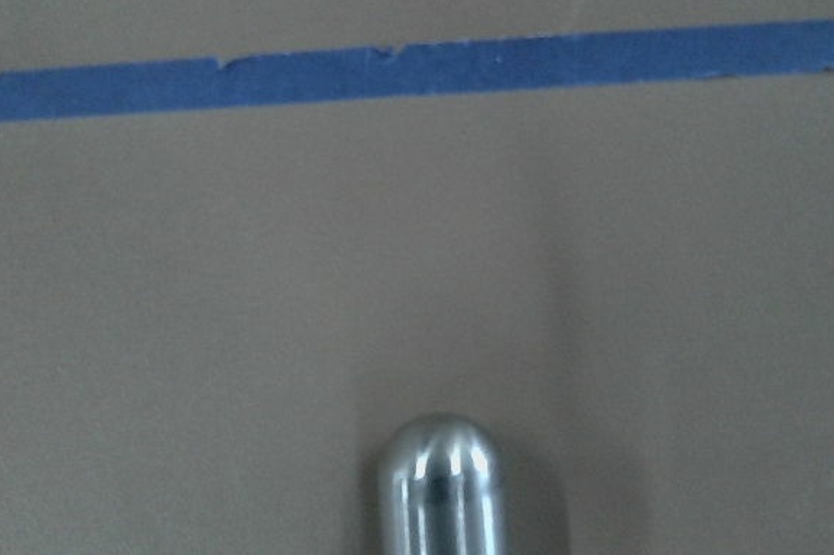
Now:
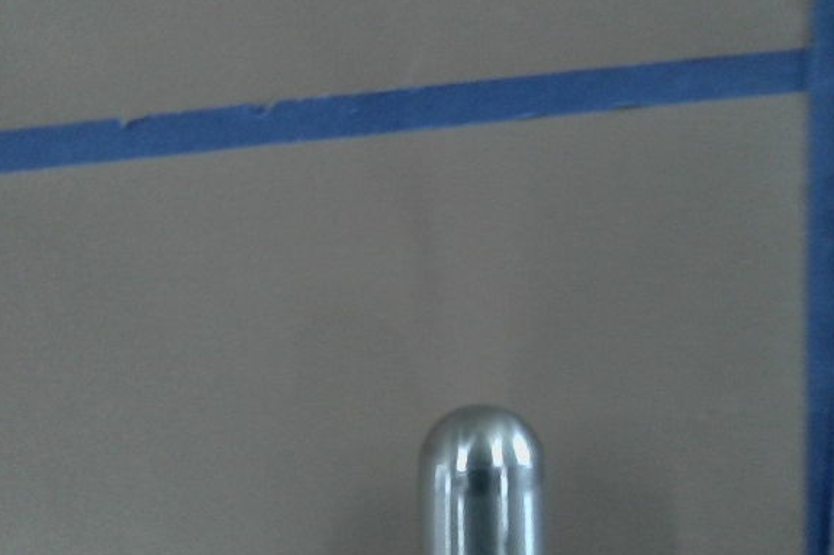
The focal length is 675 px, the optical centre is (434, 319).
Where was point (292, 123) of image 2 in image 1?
[423, 72]
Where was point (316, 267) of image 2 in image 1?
[440, 247]
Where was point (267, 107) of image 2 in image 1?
[394, 52]
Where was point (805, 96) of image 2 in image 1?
out of view
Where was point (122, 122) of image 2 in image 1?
[220, 62]
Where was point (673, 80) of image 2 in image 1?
out of view
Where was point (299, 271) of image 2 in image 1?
[419, 252]
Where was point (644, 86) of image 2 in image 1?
out of view
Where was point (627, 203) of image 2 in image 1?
[822, 188]
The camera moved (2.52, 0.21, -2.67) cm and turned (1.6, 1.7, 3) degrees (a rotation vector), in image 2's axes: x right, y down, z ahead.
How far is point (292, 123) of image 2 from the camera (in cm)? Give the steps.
In image 1: (423, 72)
Lens distortion: small
Without the rotation = (423, 72) rotated by (-1.6, -1.7, -3) degrees = (391, 94)
Disparity in x = 391 - 292 = 99 px
Pixels from centre = 391 - 434 = -43 px
Depth = (focal length * move right - pixels from centre * move ahead) / disparity = (675 * 2.52 - (-43) * (-2.67)) / 99 = (1701 - 114.81) / 99 = 1586.19 / 99 = 16.0 cm
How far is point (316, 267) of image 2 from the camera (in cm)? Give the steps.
In image 1: (440, 247)
Lens distortion: small
Without the rotation = (440, 247) rotated by (-1.6, -1.7, -3) degrees = (417, 266)
Disparity in x = 417 - 316 = 101 px
Pixels from centre = 417 - 434 = -17 px
Depth = (focal length * move right - pixels from centre * move ahead) / disparity = (675 * 2.52 - (-17) * (-2.67)) / 101 = (1701 - 45.39) / 101 = 1655.61 / 101 = 16.4 cm
